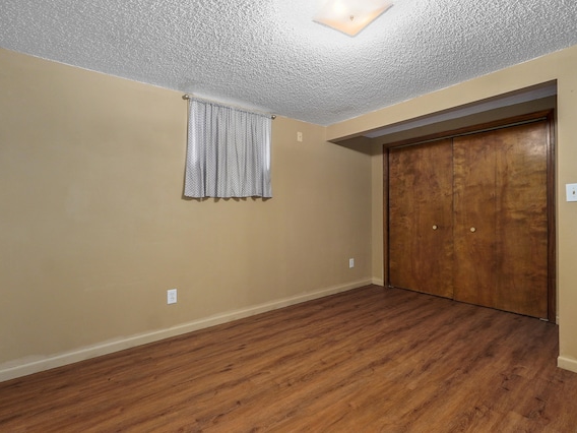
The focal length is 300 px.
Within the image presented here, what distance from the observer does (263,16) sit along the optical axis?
5.54 feet

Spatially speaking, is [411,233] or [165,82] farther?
[411,233]

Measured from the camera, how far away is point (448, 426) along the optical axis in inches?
58.3

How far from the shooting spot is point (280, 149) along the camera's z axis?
11.4 ft

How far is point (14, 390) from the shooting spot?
6.39 feet

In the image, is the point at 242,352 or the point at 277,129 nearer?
the point at 242,352

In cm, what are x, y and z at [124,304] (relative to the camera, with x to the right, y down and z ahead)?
(-135, 73, 251)

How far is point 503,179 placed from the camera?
3.09 m

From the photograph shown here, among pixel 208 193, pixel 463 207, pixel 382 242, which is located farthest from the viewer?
pixel 382 242

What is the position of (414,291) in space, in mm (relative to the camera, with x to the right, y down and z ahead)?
(1726, 1014, 3929)

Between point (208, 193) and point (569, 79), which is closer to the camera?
point (569, 79)

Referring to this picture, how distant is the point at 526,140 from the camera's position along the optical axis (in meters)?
2.93

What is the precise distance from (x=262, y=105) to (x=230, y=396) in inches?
102

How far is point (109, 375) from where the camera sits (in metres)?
2.10

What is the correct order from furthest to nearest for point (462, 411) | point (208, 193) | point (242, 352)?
point (208, 193) > point (242, 352) > point (462, 411)

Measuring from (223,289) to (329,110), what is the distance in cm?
222

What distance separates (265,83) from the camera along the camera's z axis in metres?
2.57

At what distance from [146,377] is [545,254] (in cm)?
367

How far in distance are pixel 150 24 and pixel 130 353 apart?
2.36 meters

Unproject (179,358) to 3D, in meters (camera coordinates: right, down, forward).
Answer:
(-0.83, 1.09, 2.31)

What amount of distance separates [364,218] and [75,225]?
3.40 metres

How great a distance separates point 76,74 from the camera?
2.32 m

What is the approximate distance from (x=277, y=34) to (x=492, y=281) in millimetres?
3283
